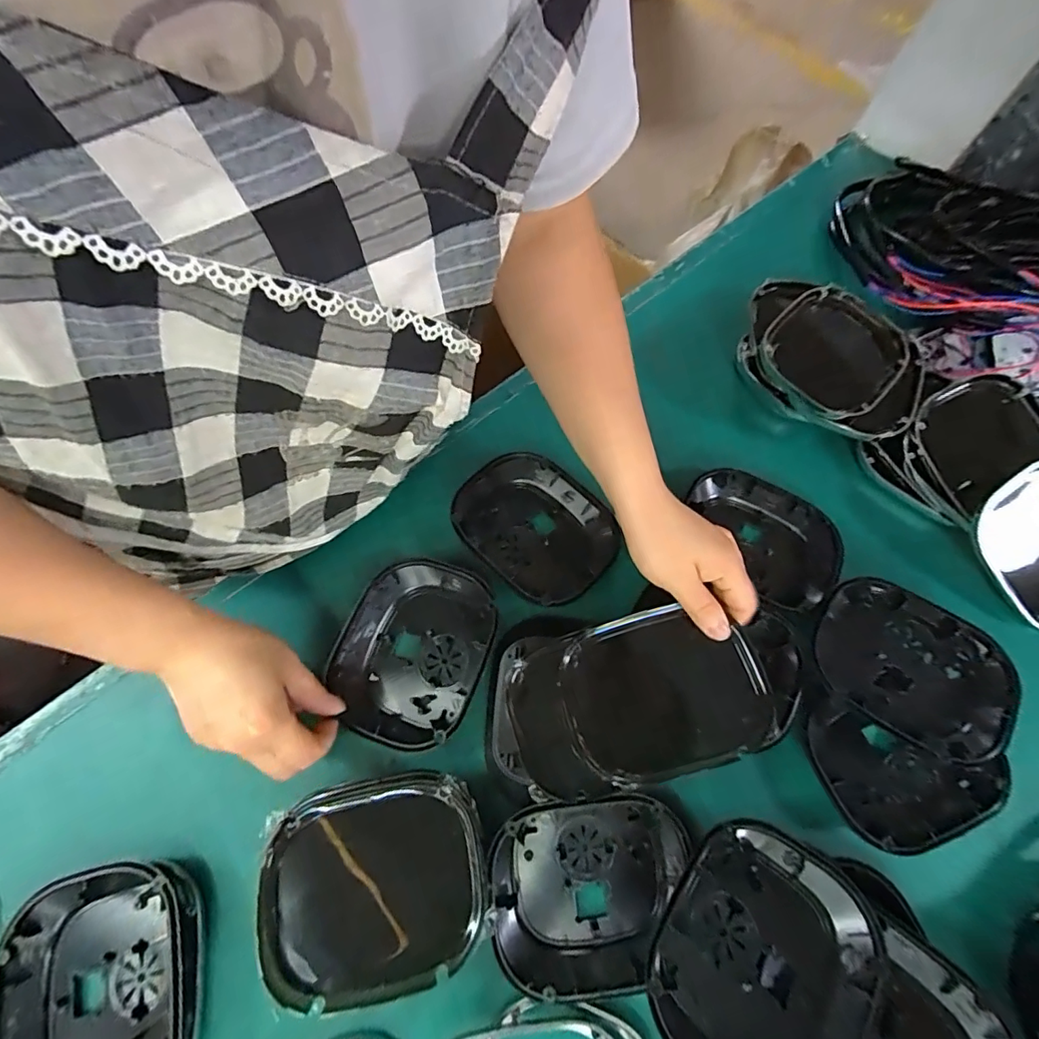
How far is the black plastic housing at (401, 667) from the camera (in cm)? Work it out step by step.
Edge pixels: (451, 564), (375, 742)
True size ≈ 15.4 cm
Size in the image = √((451 − 375)² + (742 − 564)²) = 194 px
Focal length ≈ 520 px
Depth = focal length × true size / size in the image = 520 × 15.4 / 194 = 41.3 cm
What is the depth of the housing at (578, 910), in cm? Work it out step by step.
Edge pixels: (590, 802), (590, 999)
True size ≈ 13.7 cm
Size in the image = 999 − 802 = 197 px
Depth = focal length × true size / size in the image = 520 × 13.7 / 197 = 36.2 cm
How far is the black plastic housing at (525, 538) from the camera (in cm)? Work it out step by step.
Edge pixels: (472, 474), (595, 583)
True size ≈ 14.6 cm
Size in the image = √((595 − 472)² + (583 − 474)²) = 164 px
Depth = focal length × true size / size in the image = 520 × 14.6 / 164 = 46.3 cm
